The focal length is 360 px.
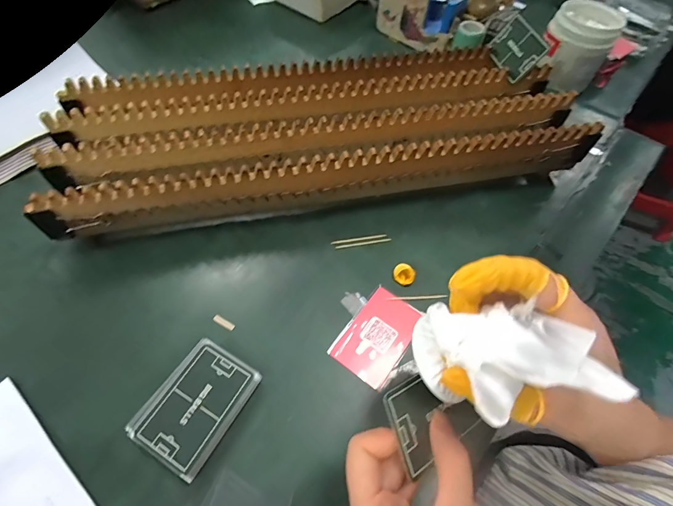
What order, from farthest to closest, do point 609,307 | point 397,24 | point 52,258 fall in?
1. point 609,307
2. point 397,24
3. point 52,258

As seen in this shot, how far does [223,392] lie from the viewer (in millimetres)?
295

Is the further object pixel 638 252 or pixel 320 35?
pixel 638 252

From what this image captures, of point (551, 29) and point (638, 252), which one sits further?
point (638, 252)

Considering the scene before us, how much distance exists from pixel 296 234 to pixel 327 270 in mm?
57

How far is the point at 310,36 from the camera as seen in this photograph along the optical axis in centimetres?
59.6

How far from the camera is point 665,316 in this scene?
119.1 cm

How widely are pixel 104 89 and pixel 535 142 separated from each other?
483 millimetres

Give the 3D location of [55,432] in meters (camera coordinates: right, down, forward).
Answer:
(-0.223, 0.142, 0.287)

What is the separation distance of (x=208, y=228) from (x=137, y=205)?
7.3cm

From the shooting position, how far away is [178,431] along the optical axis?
0.279 metres

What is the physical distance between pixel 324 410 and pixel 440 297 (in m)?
0.154

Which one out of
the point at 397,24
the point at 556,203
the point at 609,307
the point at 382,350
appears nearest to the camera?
the point at 382,350

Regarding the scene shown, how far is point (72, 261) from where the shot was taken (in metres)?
0.365

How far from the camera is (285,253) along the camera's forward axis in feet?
1.257

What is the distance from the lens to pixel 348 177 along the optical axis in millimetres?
374

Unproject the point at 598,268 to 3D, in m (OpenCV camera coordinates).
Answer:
(0.933, 0.054, 1.290)

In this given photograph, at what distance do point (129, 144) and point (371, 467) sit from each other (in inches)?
14.06

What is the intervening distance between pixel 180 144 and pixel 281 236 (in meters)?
0.138

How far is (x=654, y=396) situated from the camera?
1.068 meters

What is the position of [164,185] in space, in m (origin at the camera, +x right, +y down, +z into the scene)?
(-0.159, -0.063, 0.337)

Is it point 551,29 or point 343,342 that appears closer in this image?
point 343,342

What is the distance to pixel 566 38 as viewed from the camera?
1.691ft
